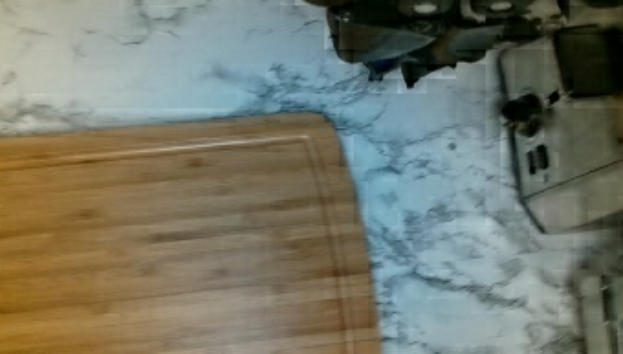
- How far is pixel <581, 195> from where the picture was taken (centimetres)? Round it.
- 34 centimetres.
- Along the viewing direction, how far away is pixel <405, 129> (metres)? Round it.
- About 0.44 metres.
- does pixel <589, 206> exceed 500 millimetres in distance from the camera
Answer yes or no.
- no
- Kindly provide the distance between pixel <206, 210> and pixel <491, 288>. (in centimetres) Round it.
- roughly 22 centimetres
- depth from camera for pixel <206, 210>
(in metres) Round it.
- It's 0.40 metres away.
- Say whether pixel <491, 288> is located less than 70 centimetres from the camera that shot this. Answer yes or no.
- yes
